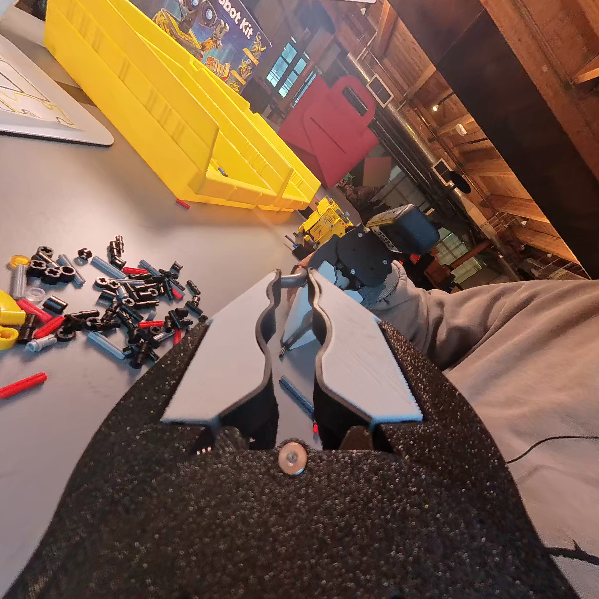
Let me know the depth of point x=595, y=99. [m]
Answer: 2.80 metres
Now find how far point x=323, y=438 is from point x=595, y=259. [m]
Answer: 5.38 metres
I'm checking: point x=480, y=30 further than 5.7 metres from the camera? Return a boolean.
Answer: false
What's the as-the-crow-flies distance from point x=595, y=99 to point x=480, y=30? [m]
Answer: 1.49 metres
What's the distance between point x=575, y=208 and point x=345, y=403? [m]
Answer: 5.06 metres
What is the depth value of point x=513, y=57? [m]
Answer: 2.84 metres
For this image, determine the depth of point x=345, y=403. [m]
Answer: 0.07 metres
